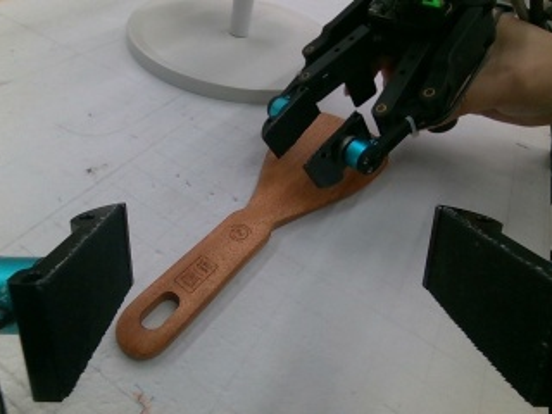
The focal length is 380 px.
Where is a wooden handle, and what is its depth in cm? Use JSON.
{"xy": [188, 285], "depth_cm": 17.4}
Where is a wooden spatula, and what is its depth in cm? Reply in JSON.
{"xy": [285, 197], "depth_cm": 22.4}
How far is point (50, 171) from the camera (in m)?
0.220
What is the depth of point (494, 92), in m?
0.211
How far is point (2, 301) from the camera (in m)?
0.071
